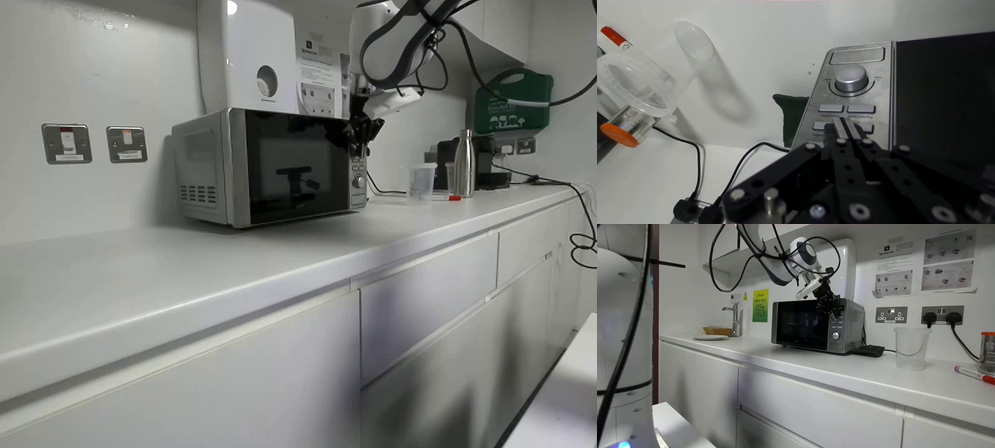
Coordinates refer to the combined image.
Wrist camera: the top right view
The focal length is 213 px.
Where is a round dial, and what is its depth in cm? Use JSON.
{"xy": [850, 76], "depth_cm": 20.6}
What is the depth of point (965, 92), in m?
0.172
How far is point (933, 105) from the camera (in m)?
0.174
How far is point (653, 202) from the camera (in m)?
0.599
